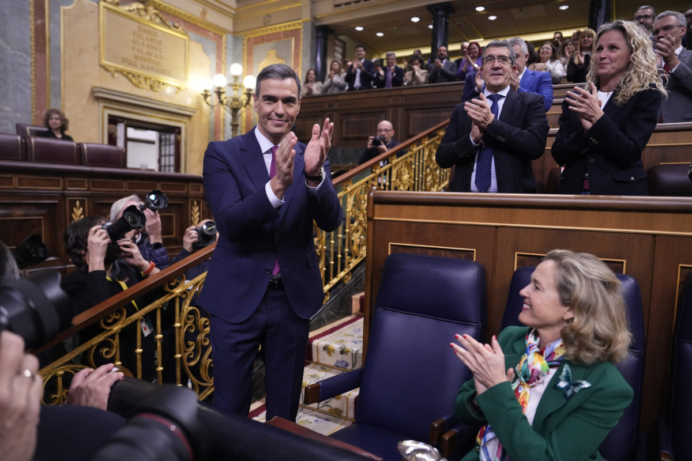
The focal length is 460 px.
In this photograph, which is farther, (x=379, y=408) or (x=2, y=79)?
(x=2, y=79)

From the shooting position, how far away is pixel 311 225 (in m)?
1.42

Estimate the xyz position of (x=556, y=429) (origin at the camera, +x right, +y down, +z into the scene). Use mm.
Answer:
(482, 455, 1050)

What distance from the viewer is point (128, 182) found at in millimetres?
4824

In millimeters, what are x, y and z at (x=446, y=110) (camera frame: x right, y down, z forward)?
(1388, -1659, 6316)

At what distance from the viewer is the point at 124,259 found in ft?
6.58

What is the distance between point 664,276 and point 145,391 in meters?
1.48

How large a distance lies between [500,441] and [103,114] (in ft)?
25.8

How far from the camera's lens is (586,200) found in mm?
1491

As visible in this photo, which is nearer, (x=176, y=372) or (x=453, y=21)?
(x=176, y=372)

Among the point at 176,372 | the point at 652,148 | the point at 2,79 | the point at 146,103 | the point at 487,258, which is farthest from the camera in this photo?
the point at 146,103

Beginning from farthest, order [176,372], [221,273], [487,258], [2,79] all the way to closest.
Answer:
[2,79] → [176,372] → [487,258] → [221,273]

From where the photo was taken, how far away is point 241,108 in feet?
29.3

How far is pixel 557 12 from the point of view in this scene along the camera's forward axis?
834cm

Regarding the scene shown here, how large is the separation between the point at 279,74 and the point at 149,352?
133cm

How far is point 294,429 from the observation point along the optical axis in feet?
3.03

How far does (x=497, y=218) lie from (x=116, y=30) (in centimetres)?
773

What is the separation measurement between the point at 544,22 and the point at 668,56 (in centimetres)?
730

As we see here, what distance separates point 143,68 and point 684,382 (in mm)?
8421

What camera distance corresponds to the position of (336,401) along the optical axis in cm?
223

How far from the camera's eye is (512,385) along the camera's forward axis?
116 cm

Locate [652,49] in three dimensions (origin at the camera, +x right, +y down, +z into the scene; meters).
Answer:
(1.17, -0.69, 1.75)
